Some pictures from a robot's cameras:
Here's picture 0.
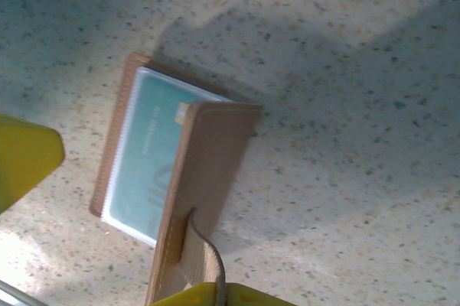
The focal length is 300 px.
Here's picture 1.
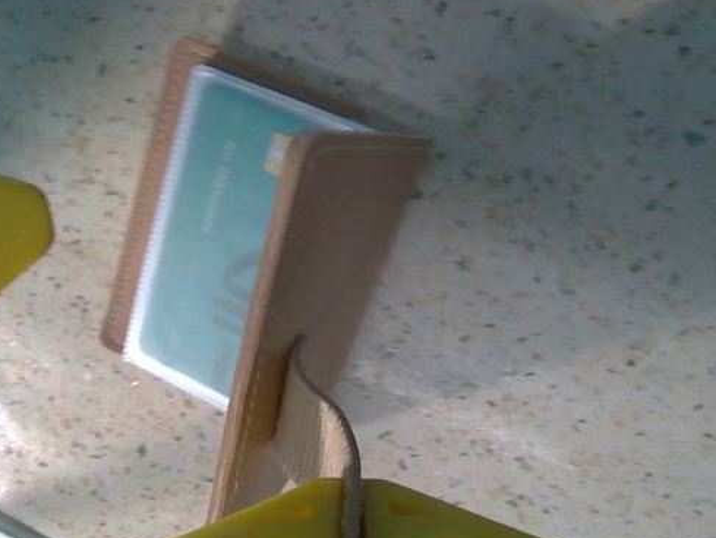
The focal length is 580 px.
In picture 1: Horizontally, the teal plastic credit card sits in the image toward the left.
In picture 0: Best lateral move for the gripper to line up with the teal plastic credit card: left.
